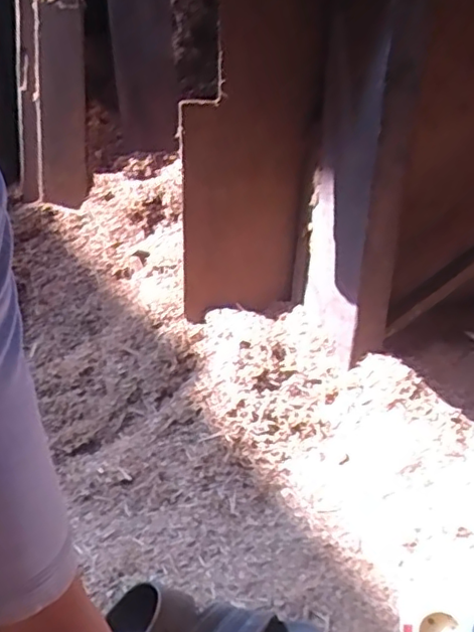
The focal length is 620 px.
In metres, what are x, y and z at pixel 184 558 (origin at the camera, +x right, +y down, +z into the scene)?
(-0.058, 0.266, 0.670)

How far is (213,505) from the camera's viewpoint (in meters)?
0.730

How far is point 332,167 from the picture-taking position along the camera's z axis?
0.943 meters

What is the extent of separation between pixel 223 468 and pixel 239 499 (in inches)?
1.83

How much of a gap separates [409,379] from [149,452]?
1.211 ft

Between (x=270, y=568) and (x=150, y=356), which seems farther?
(x=150, y=356)

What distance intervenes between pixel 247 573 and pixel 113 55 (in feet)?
3.547

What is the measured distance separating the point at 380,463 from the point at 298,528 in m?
0.153

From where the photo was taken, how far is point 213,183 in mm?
944

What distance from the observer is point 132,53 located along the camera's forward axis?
4.325 ft

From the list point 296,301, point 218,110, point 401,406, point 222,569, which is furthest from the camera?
point 296,301

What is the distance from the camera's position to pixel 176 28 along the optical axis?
4.361 feet

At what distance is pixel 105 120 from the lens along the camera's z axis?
1.301 metres

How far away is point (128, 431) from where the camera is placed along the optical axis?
892mm

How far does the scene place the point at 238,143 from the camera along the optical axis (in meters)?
0.939

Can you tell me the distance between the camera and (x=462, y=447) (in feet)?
2.636

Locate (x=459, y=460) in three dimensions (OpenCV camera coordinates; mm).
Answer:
(286, 186, 783)

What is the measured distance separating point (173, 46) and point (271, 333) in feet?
2.461

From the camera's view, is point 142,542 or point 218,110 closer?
point 142,542

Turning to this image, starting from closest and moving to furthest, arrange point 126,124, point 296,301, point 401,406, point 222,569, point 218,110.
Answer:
point 222,569 < point 401,406 < point 218,110 < point 296,301 < point 126,124

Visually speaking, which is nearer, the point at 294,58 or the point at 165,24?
the point at 294,58

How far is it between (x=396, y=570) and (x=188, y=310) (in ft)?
1.655

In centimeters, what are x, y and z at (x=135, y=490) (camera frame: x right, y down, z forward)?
(-12.7, 21.8, 76.6)
